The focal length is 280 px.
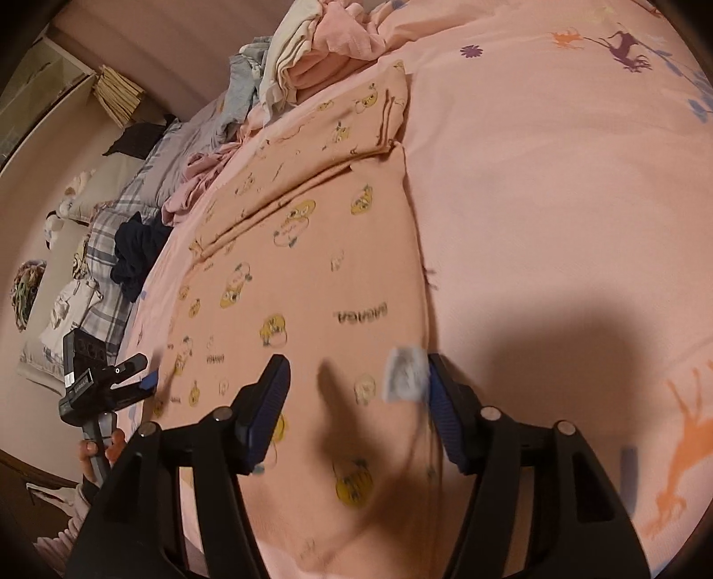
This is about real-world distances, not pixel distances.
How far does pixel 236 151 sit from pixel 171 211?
8.59 inches

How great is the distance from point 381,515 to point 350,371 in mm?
72

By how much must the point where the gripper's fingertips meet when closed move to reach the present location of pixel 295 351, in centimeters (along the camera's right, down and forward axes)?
(-3.8, -0.1, 2.8)

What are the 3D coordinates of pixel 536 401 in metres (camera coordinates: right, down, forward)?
(0.066, 0.040, 0.079)

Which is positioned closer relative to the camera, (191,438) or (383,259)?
(191,438)

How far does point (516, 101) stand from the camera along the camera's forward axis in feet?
0.45

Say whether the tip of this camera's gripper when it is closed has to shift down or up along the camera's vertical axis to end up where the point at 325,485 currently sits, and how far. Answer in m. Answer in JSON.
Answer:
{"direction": "down", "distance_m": 0.059}

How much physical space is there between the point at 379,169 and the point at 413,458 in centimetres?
17.4

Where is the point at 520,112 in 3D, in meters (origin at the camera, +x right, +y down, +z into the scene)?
(0.110, -0.121, 0.131)

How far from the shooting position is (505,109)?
140 mm

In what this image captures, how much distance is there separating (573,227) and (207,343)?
0.935 ft

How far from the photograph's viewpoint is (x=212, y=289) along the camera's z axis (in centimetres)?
26.8

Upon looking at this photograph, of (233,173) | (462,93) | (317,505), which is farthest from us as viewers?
(233,173)

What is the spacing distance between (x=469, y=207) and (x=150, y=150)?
1499mm

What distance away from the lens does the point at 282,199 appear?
24.9 cm

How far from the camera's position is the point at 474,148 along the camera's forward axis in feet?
0.47

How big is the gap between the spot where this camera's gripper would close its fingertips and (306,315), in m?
0.05

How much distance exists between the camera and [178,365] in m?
0.25

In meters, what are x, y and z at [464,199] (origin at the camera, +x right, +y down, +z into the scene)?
(0.057, -0.050, 0.134)

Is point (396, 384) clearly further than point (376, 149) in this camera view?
No

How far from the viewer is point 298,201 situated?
233 mm

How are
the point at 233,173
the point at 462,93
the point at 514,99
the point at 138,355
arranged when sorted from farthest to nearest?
the point at 233,173 > the point at 138,355 > the point at 462,93 > the point at 514,99

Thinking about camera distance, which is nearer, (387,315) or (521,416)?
(521,416)

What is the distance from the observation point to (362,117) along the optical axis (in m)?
0.21

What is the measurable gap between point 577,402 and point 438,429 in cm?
5.4

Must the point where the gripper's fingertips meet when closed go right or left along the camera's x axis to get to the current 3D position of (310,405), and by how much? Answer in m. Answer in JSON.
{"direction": "left", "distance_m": 0.026}

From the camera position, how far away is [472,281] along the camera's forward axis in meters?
0.12
